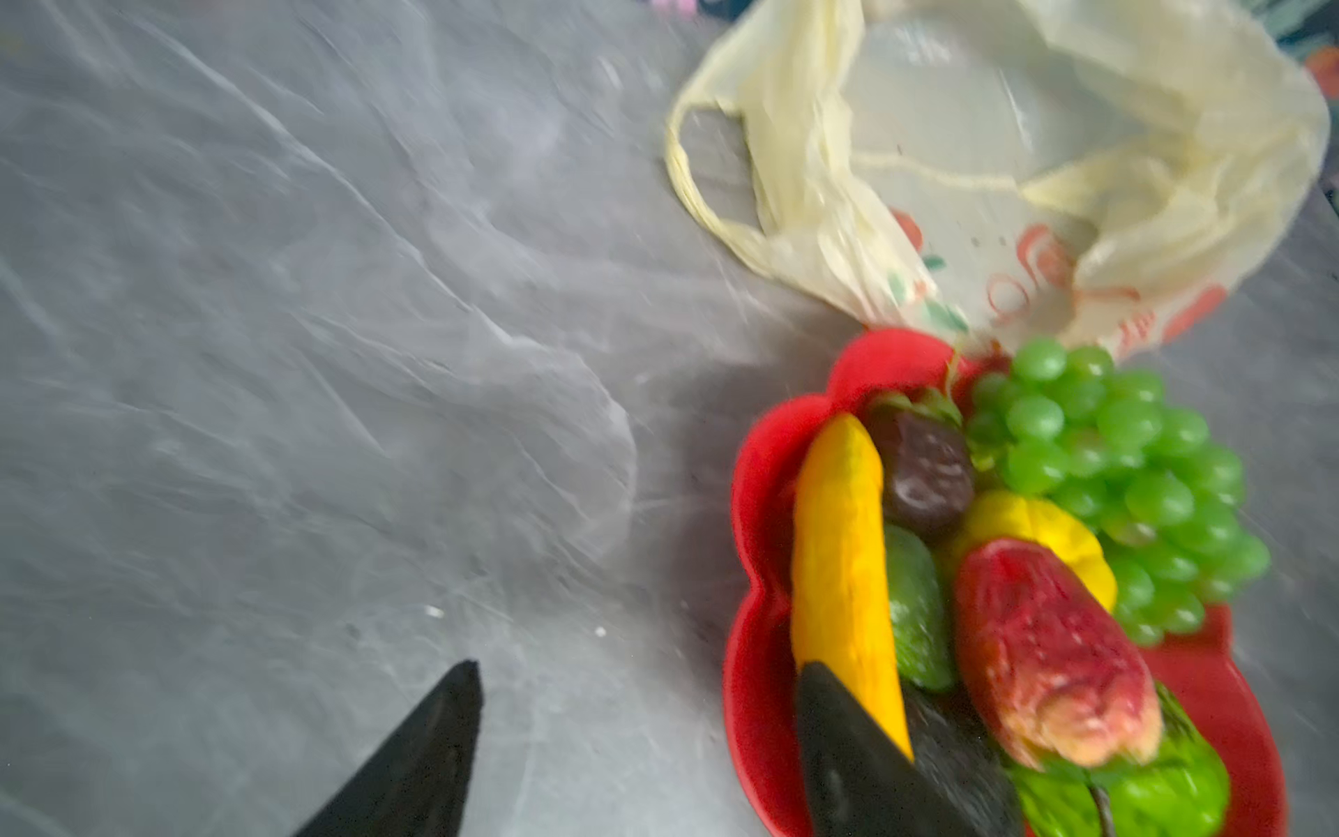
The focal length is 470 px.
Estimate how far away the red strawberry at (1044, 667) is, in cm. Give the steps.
Actual size ≈ 5.2 cm
Endpoints: (980, 715), (1112, 618)
Apparent size = √((1112 - 980)² + (715 - 618)²) = 164 px
Depth = focal length · actual size / apparent size = 470 · 5.2 / 164 = 14.9 cm
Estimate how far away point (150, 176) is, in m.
0.23
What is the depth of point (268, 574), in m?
0.18
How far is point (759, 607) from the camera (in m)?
0.17
